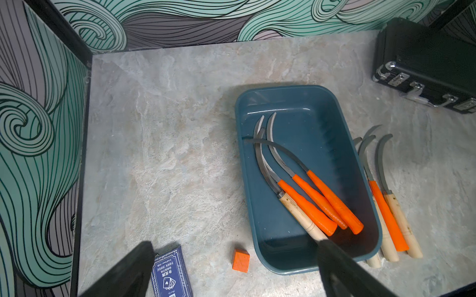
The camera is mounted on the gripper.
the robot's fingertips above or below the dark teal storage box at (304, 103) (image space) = below
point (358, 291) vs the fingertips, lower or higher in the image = lower
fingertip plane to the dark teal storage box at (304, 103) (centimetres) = 38.4
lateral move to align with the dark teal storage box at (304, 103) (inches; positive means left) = -7.2
